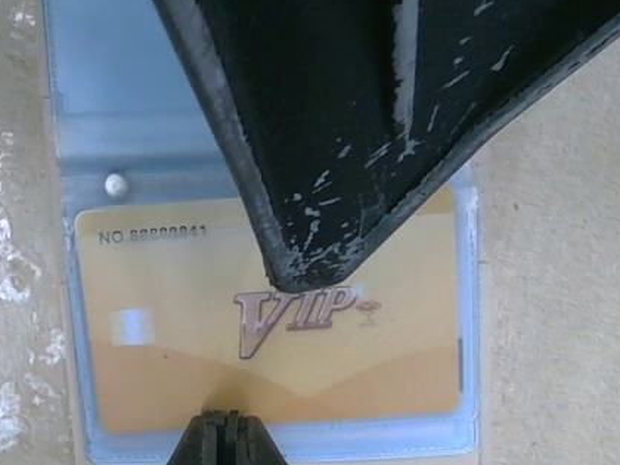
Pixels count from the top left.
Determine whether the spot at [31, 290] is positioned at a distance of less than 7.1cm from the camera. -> No.
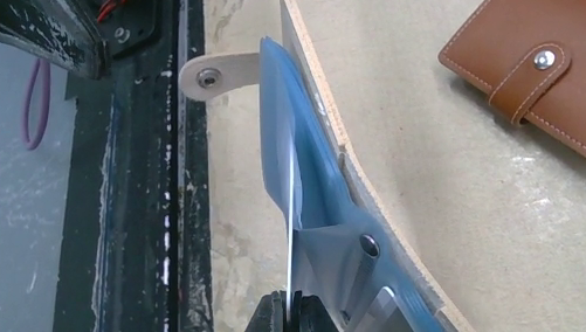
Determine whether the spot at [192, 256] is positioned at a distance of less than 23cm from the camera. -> No.
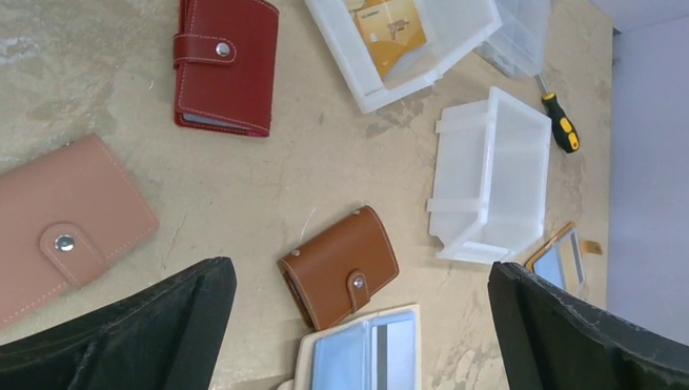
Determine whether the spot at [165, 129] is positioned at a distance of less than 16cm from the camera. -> No.
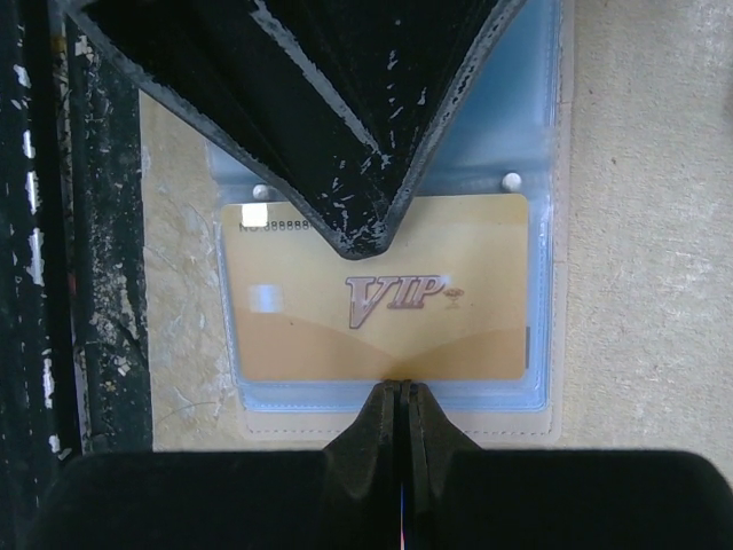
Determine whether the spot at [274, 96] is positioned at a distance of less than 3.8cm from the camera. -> No.
